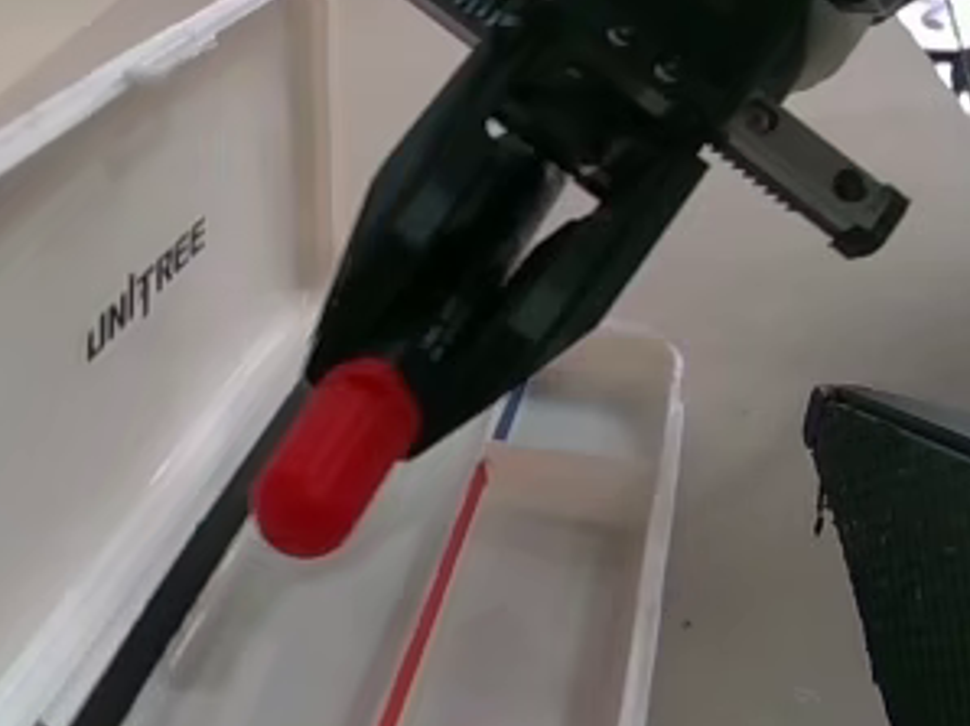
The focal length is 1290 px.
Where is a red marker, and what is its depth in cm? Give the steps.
Position in the image: (359, 421)
Edge pixels: (276, 549), (395, 370)
Size in pixels = √((395 − 276)² + (549 − 370)²) = 215 px
Physical size ≈ 3.6 cm
Depth = focal length × physical size ÷ size in pixels = 1290 × 3.6 ÷ 215 = 21.6 cm
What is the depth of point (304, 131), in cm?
34.1
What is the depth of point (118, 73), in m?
0.214
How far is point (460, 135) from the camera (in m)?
0.210
